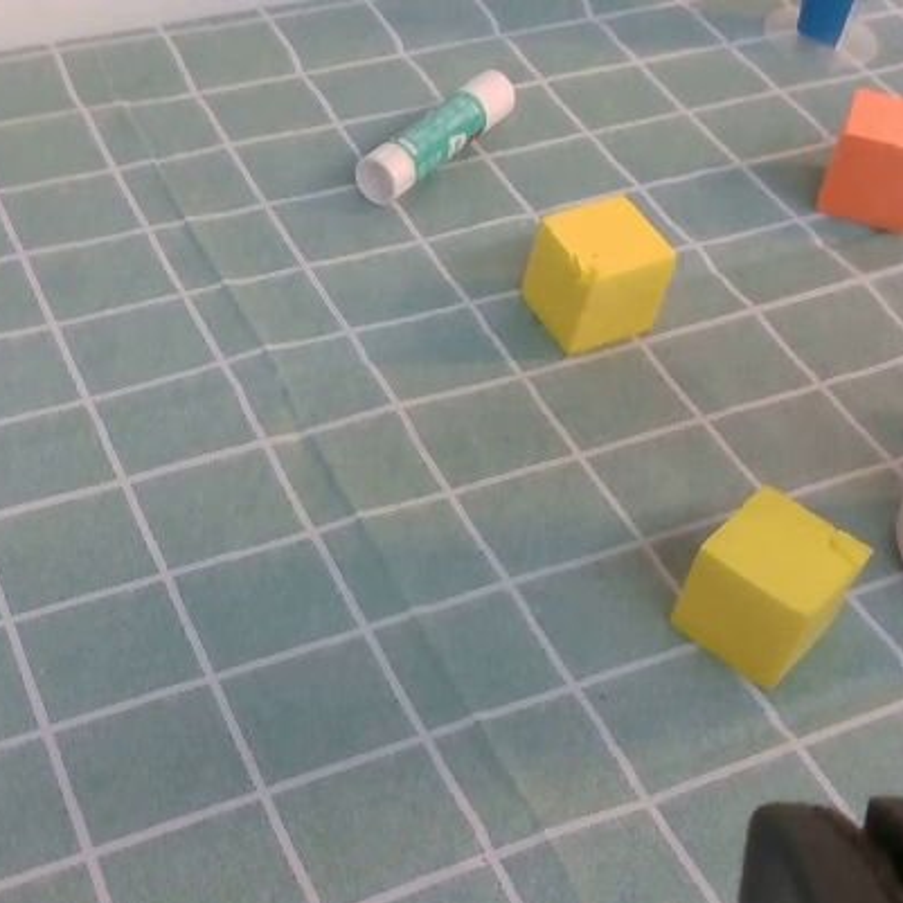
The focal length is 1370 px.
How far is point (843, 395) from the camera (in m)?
0.475
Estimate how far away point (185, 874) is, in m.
0.347
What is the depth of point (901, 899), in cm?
9.6
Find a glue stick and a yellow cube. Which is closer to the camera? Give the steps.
Glue stick: pixel (442, 133), depth: about 53.5 cm
Yellow cube: pixel (766, 586), depth: about 37.3 cm
Comparison: 37.3 < 53.5
Closer: yellow cube
